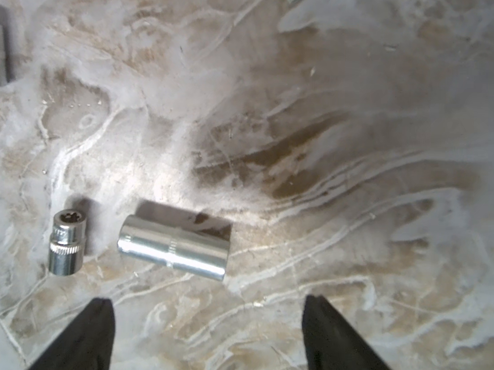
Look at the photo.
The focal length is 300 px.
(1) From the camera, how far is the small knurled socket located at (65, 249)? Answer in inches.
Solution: approximately 5.4 inches
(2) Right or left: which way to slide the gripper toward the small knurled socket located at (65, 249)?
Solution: left
